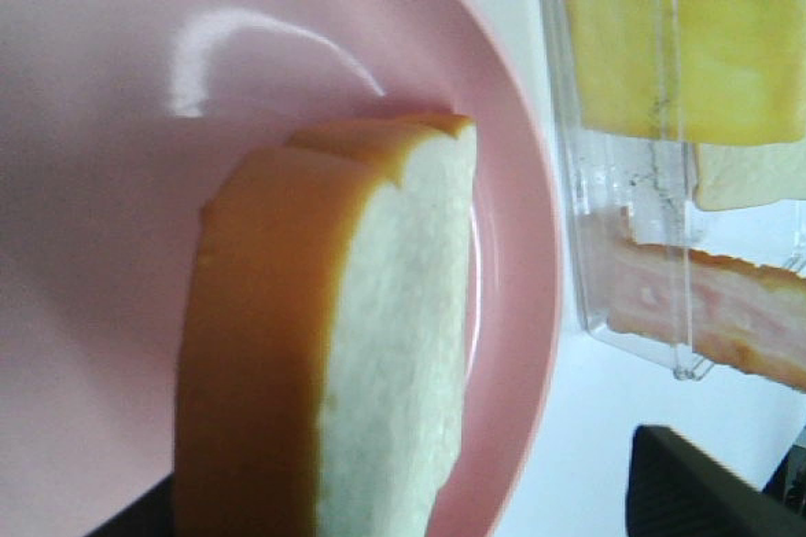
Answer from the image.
Is the plate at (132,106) beyond where the jaws end up after a 8.2 cm advance along their pointing direction? Write 1 for yes and 0 for no.
0
Could you tell me the side and height adjustment to line the gripper up with the plate (centimetres)? Number only. Positive means right and up.
[-6.4, 5.9]
